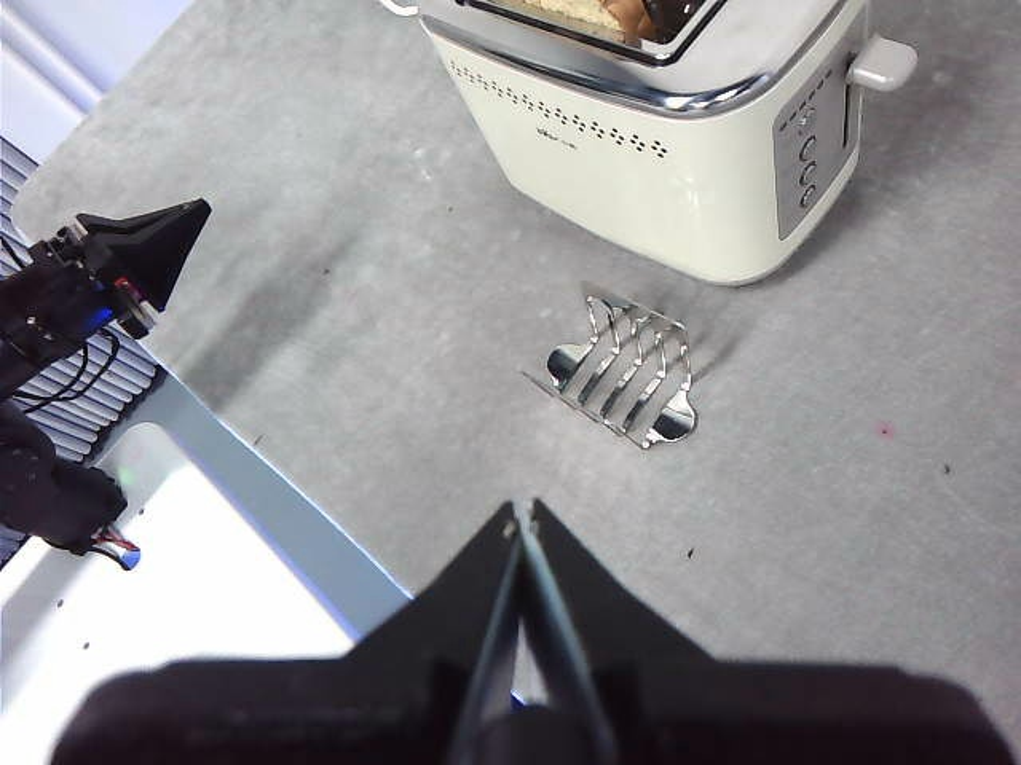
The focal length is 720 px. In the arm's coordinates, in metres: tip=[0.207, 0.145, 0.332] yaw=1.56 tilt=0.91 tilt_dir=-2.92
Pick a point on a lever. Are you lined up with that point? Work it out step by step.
Lever: pixel (881, 66)
Spot straight below the gripper: (685, 712)
Offset right in the picture: about 0.137 m
Offset up in the picture: about 0.281 m
Picture right, in the arm's axes = (cos(yaw), sin(yaw)) = (cos(1.56), sin(1.56)) = (0.011, 1.000)
Picture up, in the arm's axes = (-sin(yaw), cos(yaw)) = (-1.000, 0.011)
Move = offset right * picture right + offset up * picture up = 0.137 * (0.011, 1.000) + 0.281 * (-1.000, 0.011) = (-0.279, 0.140) m
Target = tip + move = (0.207, 0.145) + (-0.279, 0.140) = (-0.072, 0.285) m
Length of the move = sqrt((-0.279)^2 + 0.140^2) = 0.312 m
Lined up (within 0.02 m)? 0.312 >= 0.02, so no
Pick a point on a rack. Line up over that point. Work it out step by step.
Rack: pixel (626, 375)
Spot straight below the gripper: (685, 712)
Offset right in the picture: about -0.017 m
Offset up in the picture: about 0.207 m
Picture right, in the arm's axes = (cos(yaw), sin(yaw)) = (cos(1.56), sin(1.56)) = (0.011, 1.000)
Picture up, in the arm's axes = (-sin(yaw), cos(yaw)) = (-1.000, 0.011)
Move = offset right * picture right + offset up * picture up = -0.017 * (0.011, 1.000) + 0.207 * (-1.000, 0.011) = (-0.207, -0.015) m
Target = tip + move = (0.207, 0.145) + (-0.207, -0.015) = (0.000, 0.130) m
Length of the move = sqrt((-0.207)^2 + (-0.015)^2) = 0.208 m
Lined up before the move (within 0.02 m)? 0.208 >= 0.02, so no
